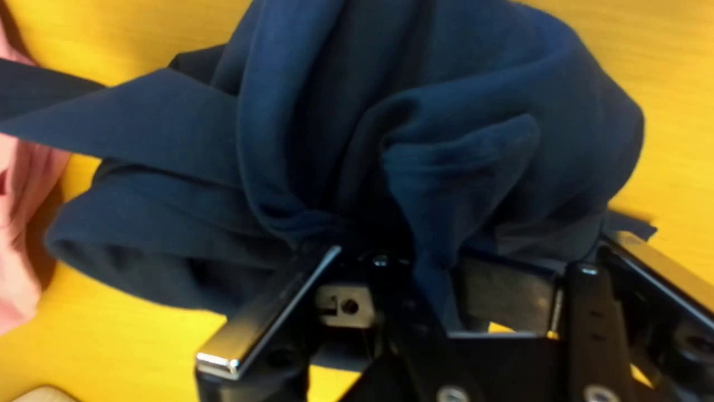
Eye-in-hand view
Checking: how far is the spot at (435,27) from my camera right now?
Somewhere near 13.0 centimeters.
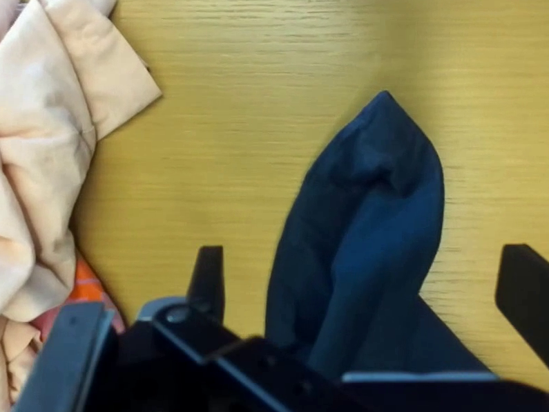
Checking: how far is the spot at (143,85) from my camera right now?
Somewhere near 32.7 centimeters.
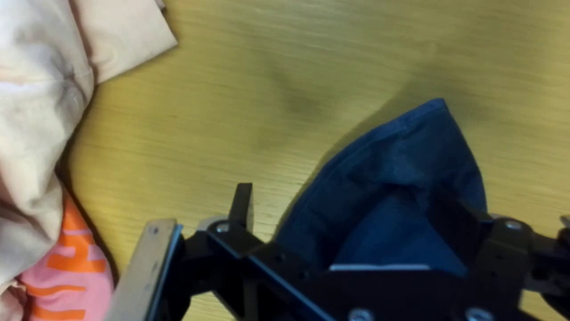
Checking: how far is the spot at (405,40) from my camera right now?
Somewhere near 17.8 centimeters.
